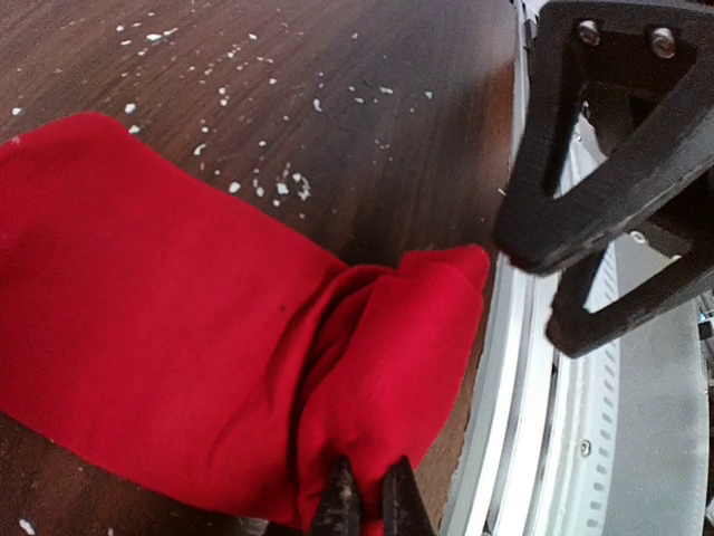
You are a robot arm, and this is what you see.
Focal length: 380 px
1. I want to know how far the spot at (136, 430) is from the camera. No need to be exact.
3 in from the camera.
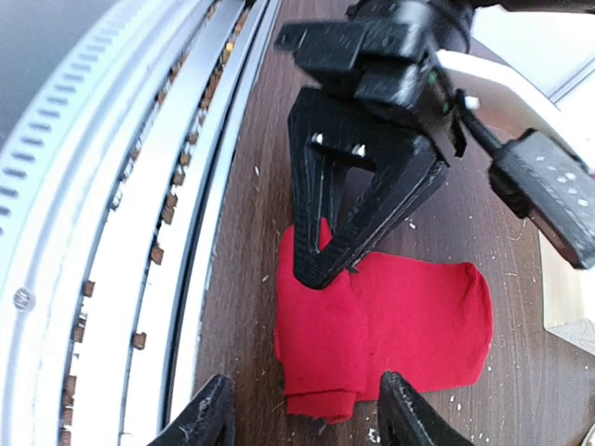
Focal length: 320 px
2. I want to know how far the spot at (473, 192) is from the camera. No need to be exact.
10 in from the camera.
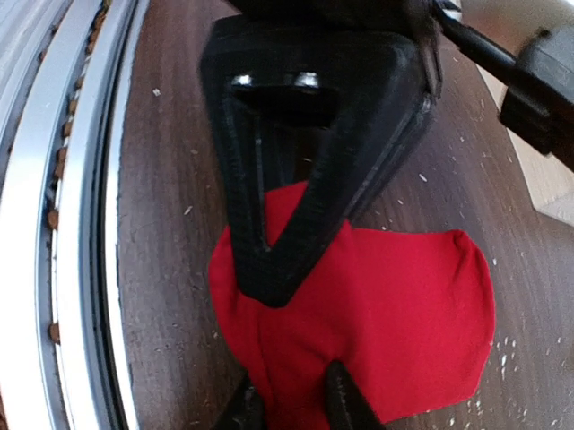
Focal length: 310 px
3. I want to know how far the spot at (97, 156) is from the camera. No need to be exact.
4 in from the camera.
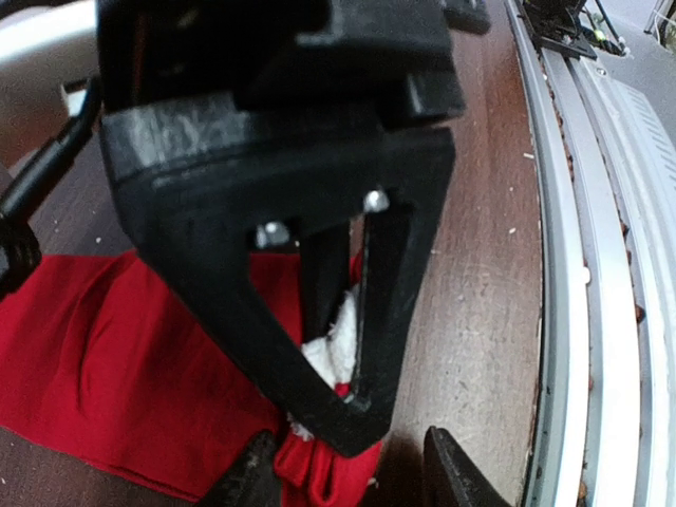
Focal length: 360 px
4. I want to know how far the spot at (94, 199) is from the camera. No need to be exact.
6 in from the camera.
